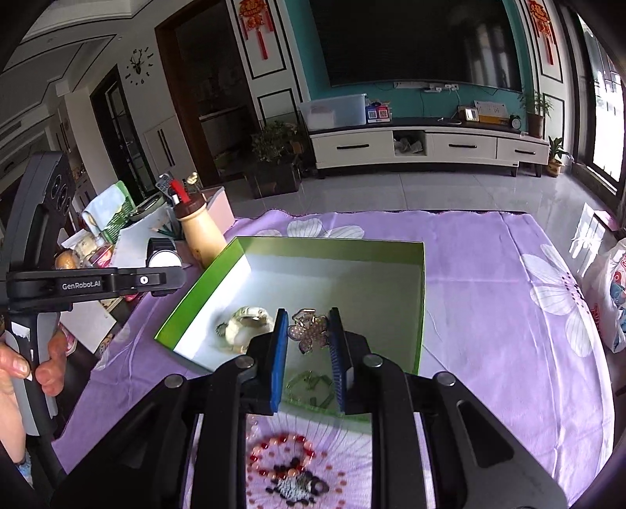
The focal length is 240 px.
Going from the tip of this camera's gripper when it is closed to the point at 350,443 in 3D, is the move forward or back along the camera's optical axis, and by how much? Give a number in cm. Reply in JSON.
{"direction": "forward", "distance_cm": 4.3}

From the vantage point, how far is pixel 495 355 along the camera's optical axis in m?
0.194

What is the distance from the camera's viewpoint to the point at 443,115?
150.4 cm

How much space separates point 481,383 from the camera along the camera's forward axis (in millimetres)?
177

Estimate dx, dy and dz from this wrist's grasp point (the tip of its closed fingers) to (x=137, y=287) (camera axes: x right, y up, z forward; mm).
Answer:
(-124, 13, 10)

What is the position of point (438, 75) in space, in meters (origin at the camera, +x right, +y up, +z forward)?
(0.990, 1.376, 1.268)

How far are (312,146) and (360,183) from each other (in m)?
0.455

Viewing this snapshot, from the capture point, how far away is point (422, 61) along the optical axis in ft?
4.050

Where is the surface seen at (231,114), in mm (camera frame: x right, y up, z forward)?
(-1171, 2080, 3017)

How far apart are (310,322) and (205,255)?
0.345 meters

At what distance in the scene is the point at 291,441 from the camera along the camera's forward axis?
0.184m

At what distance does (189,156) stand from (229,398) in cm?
282.6

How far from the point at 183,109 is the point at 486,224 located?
9.188ft

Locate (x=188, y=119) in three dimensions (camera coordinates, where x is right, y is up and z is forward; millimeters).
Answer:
(-1330, 1486, 2103)

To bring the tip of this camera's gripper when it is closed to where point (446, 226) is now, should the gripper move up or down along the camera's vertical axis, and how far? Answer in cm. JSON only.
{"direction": "up", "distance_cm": 8.9}

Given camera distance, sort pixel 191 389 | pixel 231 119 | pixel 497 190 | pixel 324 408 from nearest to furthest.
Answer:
pixel 191 389 < pixel 324 408 < pixel 497 190 < pixel 231 119

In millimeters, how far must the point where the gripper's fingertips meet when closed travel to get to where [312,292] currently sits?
211

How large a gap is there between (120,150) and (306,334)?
13.863ft

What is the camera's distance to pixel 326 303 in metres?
0.318

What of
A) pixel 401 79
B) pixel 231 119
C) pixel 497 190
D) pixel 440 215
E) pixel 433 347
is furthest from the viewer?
pixel 231 119

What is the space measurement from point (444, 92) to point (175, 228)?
2.046 m

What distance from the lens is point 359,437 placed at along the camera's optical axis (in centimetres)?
17.6

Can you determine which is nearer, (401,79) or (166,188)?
(166,188)

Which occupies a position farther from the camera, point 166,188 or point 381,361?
point 166,188

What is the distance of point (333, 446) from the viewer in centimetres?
17.3

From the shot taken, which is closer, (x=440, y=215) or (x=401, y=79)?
(x=440, y=215)

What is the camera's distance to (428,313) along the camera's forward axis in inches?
10.58
